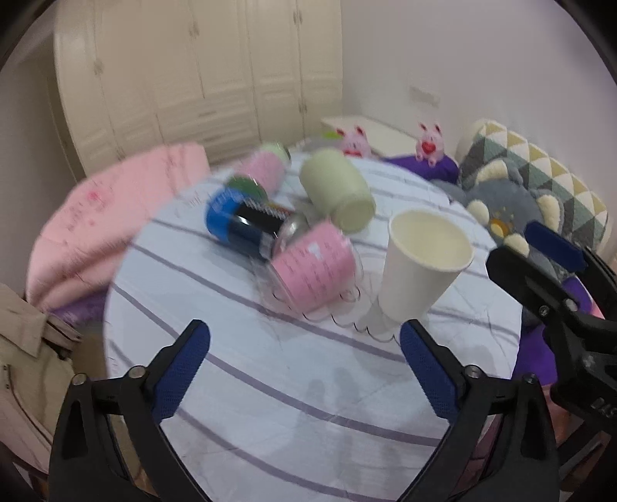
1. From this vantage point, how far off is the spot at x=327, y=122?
roughly 150.1 centimeters
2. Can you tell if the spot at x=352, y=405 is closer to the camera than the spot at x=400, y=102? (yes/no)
yes
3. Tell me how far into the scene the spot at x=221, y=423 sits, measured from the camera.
roughly 14.4 centimeters
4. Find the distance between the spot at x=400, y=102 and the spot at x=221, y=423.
roughly 171.8 centimeters
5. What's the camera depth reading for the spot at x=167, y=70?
roughly 112.8 centimeters
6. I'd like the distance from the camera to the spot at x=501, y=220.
roughly 54.8 centimeters
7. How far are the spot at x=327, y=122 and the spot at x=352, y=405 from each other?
roughly 171.3 centimeters
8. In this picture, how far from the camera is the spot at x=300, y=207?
roughly 33.8 centimeters
